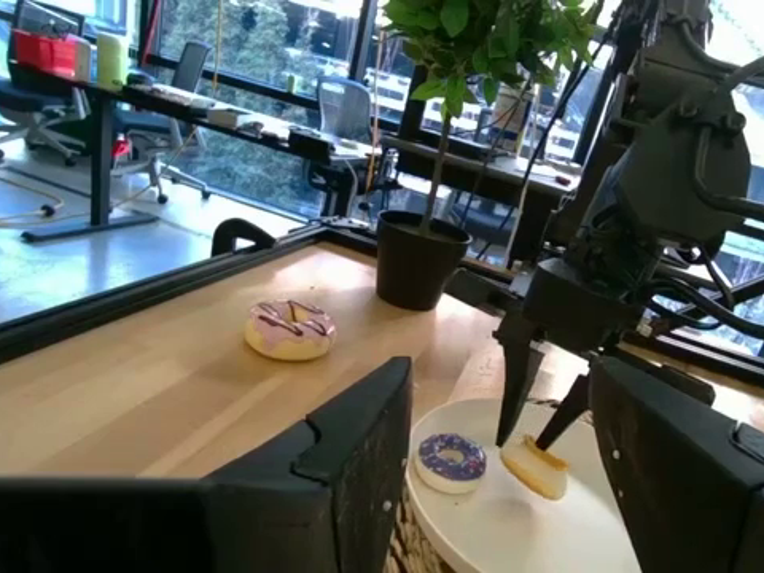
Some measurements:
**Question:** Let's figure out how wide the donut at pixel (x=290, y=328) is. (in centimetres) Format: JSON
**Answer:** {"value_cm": 7.3}

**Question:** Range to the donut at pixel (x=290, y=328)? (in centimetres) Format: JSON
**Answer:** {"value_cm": 43.2}

